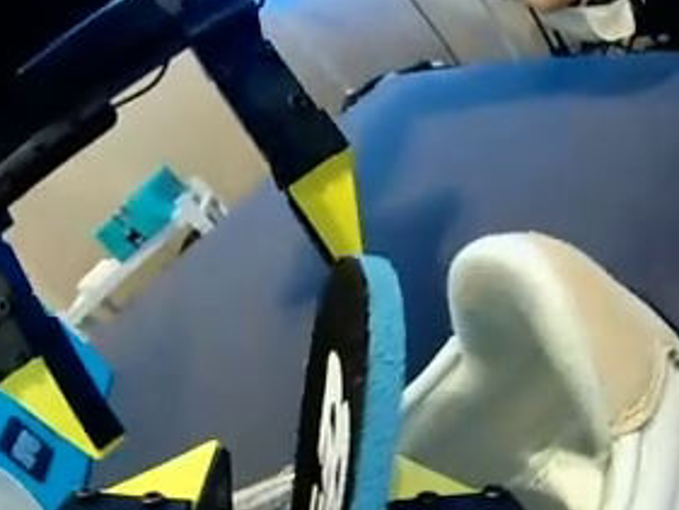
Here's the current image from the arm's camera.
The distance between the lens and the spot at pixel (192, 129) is 2225 millimeters.
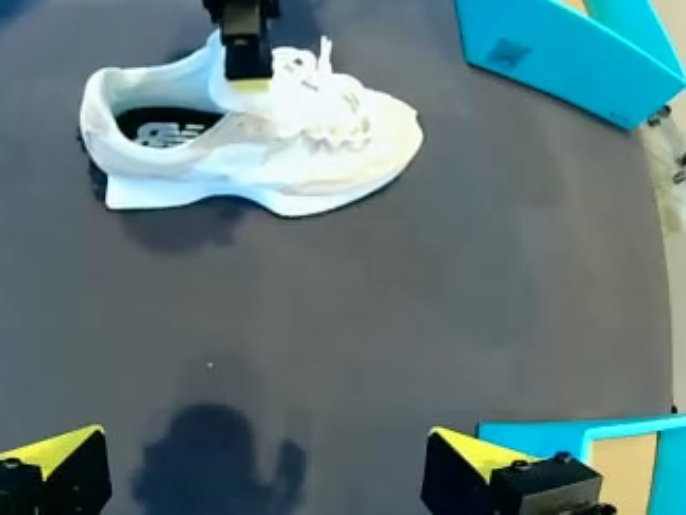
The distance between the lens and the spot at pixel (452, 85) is 483 millimeters.
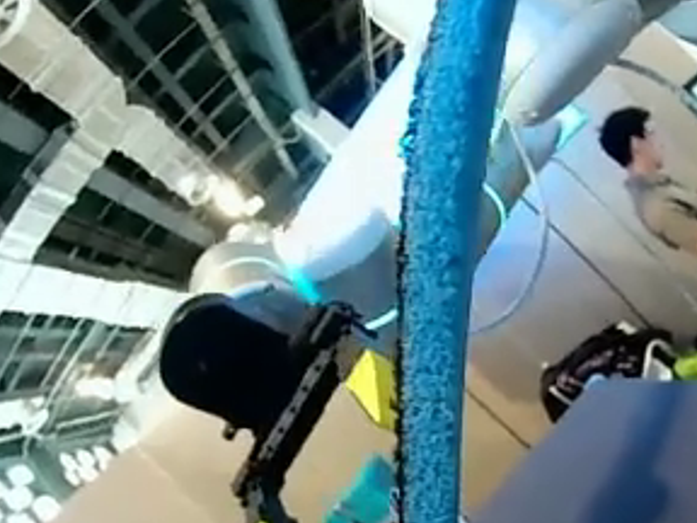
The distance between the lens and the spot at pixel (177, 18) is 4711 millimeters.
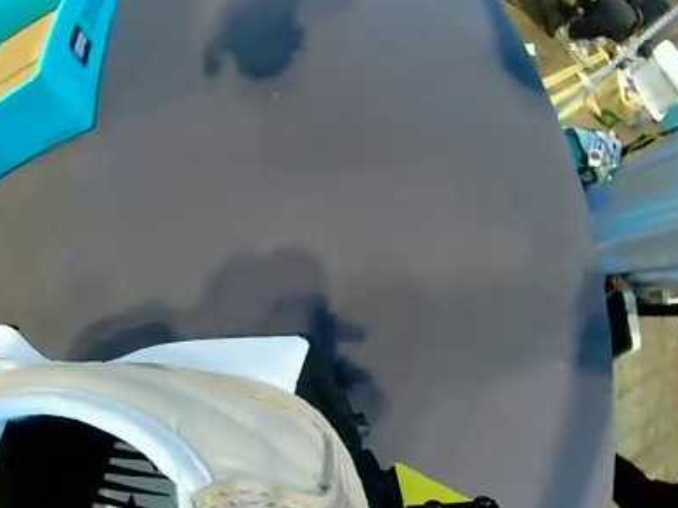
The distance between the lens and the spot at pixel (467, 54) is 463 millimeters.
